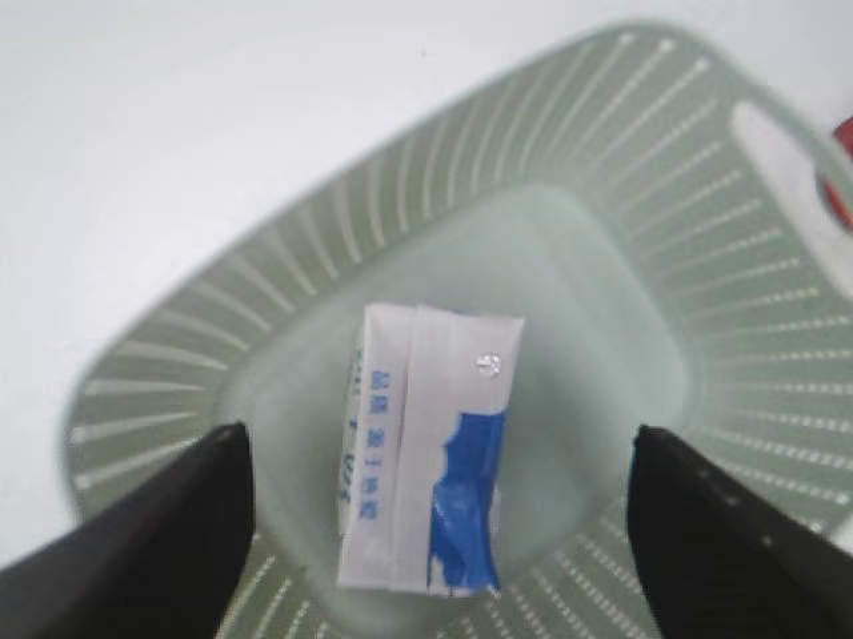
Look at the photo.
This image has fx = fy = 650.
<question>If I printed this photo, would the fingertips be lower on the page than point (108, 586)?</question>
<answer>No.</answer>
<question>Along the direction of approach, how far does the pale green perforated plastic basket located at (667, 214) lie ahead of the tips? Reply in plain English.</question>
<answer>The forward distance from the fingertips along the gripper's axis to the pale green perforated plastic basket located at (667, 214) is 142 millimetres.</answer>
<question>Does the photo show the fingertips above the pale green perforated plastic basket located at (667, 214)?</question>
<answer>No.</answer>
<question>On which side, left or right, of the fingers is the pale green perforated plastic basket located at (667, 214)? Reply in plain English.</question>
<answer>In the photo, the pale green perforated plastic basket located at (667, 214) is found to the right of the gripper.</answer>
